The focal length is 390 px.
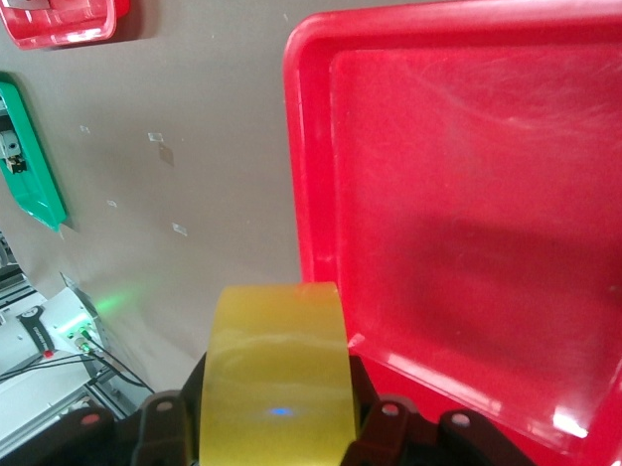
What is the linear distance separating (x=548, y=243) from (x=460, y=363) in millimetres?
135

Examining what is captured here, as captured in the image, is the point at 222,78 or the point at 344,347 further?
the point at 222,78

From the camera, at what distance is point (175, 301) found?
664 mm

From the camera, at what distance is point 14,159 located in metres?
0.857

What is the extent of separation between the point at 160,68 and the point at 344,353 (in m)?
0.395

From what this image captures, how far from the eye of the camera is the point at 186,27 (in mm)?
364

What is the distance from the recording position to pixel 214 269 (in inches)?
20.78

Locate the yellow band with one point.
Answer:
[277, 384]

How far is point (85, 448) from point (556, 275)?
0.259 metres

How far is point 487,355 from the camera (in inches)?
11.81

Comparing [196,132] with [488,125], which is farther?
[196,132]

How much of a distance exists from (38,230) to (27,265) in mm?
478

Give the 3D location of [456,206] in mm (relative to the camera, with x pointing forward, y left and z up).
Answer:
(265, -101, 19)

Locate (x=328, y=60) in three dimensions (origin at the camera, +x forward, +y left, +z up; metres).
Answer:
(0.274, -0.012, 0.123)

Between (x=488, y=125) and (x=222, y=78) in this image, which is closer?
(x=488, y=125)

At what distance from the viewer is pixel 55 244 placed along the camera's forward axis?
1049mm

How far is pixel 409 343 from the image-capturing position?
348 millimetres

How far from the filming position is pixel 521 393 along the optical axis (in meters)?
0.295
